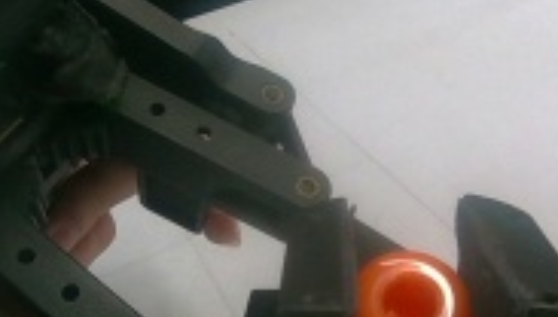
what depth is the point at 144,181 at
16.4 centimetres
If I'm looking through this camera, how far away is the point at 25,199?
12.6 centimetres
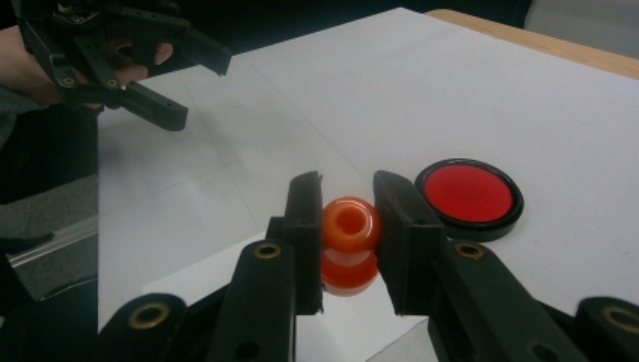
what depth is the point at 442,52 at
41.4 centimetres
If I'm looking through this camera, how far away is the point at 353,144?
29.4 centimetres
